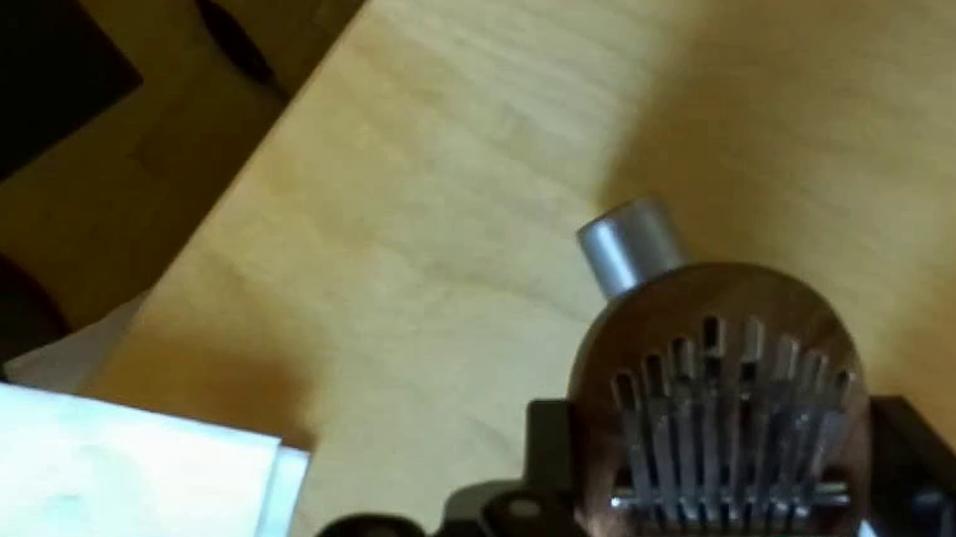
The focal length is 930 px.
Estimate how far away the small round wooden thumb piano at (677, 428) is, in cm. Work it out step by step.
Physical span ≈ 5.0 cm
Endpoints: (569, 428), (867, 428)
Span in the image = 867 - 569 = 298 px
Distance from the camera = focal length · physical span / span in the image = 930 · 5.0 / 298 = 15.6 cm
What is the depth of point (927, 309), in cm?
25.0
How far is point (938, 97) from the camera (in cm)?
25.8
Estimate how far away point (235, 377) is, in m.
0.21
